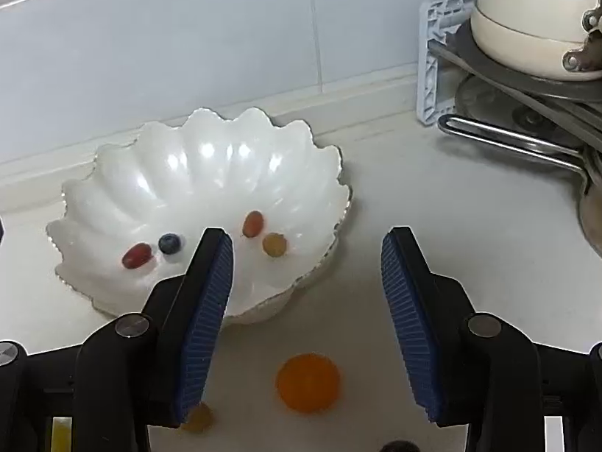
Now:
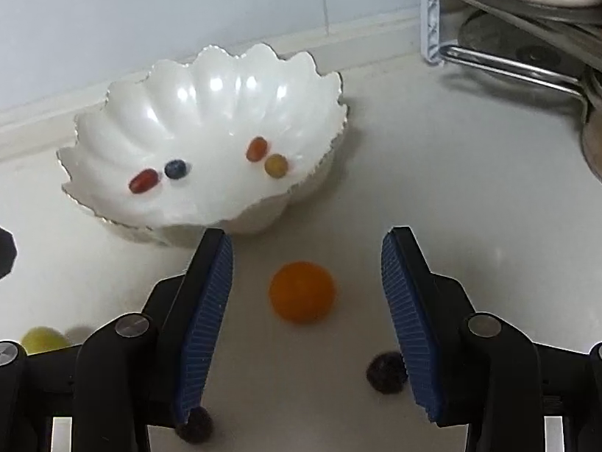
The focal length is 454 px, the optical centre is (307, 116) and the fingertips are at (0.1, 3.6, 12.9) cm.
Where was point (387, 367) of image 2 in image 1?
out of view
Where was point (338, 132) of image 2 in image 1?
[340, 218]
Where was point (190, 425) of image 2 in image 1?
out of view
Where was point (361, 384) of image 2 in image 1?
out of view
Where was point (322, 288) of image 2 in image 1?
[328, 379]
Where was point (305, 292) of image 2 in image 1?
[314, 388]
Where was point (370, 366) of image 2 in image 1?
out of view
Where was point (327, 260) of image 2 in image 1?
[331, 349]
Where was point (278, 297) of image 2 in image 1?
[284, 387]
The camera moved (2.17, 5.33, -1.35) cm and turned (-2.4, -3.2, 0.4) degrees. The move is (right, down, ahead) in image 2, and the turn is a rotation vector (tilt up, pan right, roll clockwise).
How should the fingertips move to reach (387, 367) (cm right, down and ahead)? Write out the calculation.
In image 1: out of view, so can't triangulate
Estimated depth: about 24.4 cm
Right of the camera: about 4.9 cm
Down from the camera: about 15.3 cm
From the fingertips = (right, down, depth) - fingertips = (4.9, 15.3, 24.4) - (0.1, 3.6, 12.9) = (4.8, 11.7, 11.5) cm
If I closed now, would that point be between the fingertips? no
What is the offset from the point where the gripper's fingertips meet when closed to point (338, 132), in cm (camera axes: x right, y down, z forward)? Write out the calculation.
In image 1: (340, 218)
Lens distortion: small
Without the rotation = (340, 218) rotated by (2.4, 3.2, -0.4) degrees = (366, 198)
Shift in y = 198 - 132 = 66 px
Pixels from centre = 198 - 116 = 82 px
Depth = (focal length * move down - pixels from centre * move ahead) / shift = (454 * 5.33 - 82 * (-1.35)) / 66 = (2419.82 - (-110.7)) / 66 = 2530.52 / 66 = 38.3 cm
Right of the camera = (x - centre x) * depth / focal length = (338 - 307) * 38.3 / 454 = 2.6 cm
Down from the camera = (y - centre y) * depth / focal length = (132 - 116) * 38.3 / 454 = 1.3 cm
From the fingertips = (right, down, depth) - fingertips = (2.6, 1.3, 38.3) - (0.1, 3.6, 12.9) = (2.5, -2.3, 25.4) cm
If I closed now, would that point be between the fingertips? no
